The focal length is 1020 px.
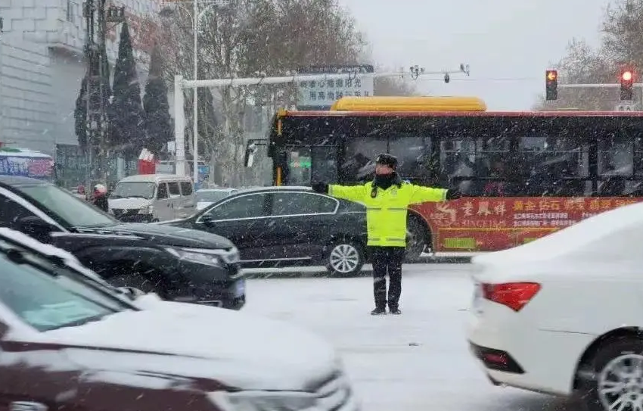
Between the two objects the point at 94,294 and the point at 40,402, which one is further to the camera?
the point at 94,294

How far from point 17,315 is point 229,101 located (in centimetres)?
5136

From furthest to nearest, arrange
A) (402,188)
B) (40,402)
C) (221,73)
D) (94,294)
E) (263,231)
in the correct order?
(221,73)
(263,231)
(402,188)
(94,294)
(40,402)

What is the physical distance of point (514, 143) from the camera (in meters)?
20.2

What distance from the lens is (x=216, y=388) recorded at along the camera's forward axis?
4000 mm

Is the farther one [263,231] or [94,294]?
[263,231]

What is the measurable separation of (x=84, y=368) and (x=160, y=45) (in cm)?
5595

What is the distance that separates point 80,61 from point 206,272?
224 feet

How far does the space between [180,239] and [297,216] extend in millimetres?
6697

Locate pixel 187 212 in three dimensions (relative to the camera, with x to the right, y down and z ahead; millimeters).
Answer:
(-4048, 205, 31216)

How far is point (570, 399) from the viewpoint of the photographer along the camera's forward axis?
285 inches

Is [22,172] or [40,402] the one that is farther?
[22,172]

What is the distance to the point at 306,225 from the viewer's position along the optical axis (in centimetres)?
1664

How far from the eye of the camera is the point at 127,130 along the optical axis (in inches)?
2859

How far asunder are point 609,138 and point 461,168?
302 cm

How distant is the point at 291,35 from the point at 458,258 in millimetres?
34473

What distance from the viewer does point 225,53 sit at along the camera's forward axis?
52.7 m

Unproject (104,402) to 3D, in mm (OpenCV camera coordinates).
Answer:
(-817, 739, 3887)

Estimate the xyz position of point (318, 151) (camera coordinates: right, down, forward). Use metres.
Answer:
(-0.05, -1.07, 20.40)

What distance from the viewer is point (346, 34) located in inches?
2642

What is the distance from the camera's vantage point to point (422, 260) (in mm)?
20652

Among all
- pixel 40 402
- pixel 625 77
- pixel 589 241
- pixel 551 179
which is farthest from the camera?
pixel 625 77

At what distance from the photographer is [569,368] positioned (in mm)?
6186
